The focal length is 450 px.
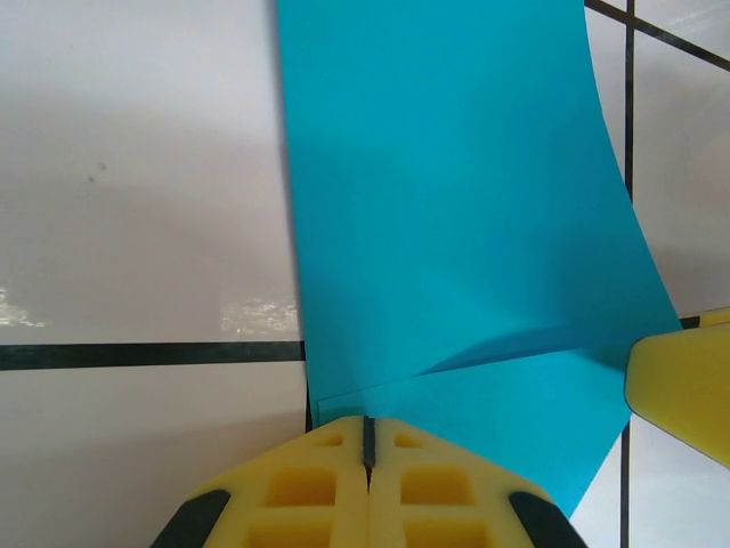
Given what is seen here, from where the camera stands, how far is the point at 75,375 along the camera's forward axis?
74 millimetres

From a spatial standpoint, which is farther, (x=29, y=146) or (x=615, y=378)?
(x=615, y=378)

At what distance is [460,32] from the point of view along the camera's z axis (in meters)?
0.11

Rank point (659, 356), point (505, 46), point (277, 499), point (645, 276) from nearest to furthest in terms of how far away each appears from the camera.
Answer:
point (277, 499)
point (659, 356)
point (505, 46)
point (645, 276)

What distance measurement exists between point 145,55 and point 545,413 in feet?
0.40

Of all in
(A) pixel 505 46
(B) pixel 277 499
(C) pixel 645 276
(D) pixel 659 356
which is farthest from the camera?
(C) pixel 645 276

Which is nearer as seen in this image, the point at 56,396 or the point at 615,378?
the point at 56,396

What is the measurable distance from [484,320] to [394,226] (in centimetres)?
3.3

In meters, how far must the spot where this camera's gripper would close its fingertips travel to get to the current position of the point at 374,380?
0.01

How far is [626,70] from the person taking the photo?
13.9cm

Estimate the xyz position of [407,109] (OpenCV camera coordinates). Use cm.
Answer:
(1.0, -3.8, 10.2)

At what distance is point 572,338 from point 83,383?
0.11m

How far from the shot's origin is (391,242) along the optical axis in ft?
0.33

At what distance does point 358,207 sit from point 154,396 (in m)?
0.05

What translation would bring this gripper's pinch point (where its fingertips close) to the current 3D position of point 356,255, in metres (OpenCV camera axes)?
(-0.003, -0.039, 0.002)

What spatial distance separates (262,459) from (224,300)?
0.03 meters

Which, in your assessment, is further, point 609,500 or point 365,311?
point 609,500

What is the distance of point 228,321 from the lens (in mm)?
85

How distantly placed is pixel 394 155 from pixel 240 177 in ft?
0.11

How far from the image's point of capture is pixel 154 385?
0.259 feet

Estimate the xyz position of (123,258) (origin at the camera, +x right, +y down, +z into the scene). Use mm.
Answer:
(-41, -3, 77)

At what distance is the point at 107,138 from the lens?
77 mm

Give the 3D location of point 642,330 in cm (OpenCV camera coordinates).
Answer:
(8.5, 1.6, 13.6)

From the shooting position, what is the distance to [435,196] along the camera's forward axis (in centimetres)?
10.5

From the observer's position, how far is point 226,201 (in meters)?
0.09

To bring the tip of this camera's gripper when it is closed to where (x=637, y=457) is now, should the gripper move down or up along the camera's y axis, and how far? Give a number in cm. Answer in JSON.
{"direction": "down", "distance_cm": 2.1}

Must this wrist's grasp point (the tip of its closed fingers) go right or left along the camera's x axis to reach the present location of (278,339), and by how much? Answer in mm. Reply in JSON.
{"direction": "left", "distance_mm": 18}
